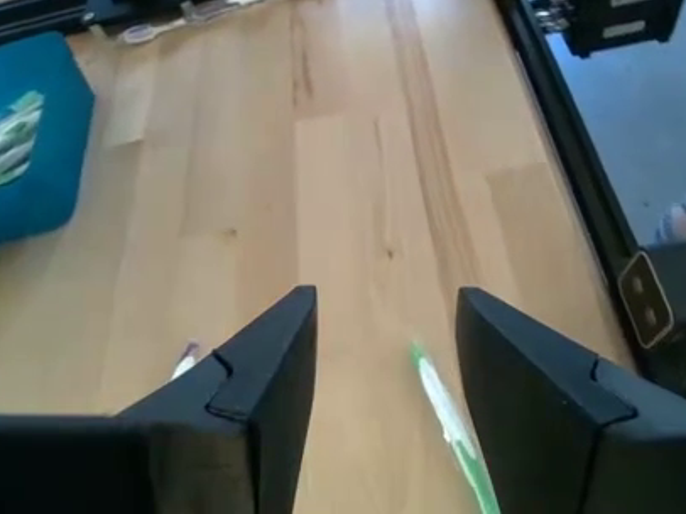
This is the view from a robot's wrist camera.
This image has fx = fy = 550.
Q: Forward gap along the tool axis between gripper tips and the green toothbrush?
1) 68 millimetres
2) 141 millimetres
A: 2) 141 millimetres
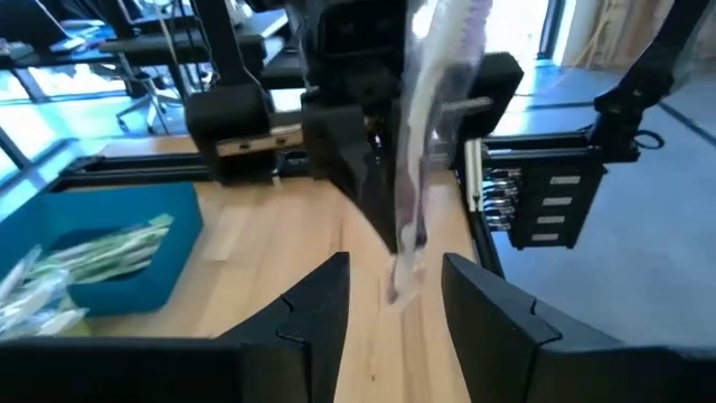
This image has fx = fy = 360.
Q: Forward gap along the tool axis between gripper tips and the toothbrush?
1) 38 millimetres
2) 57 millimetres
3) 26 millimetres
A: 3) 26 millimetres
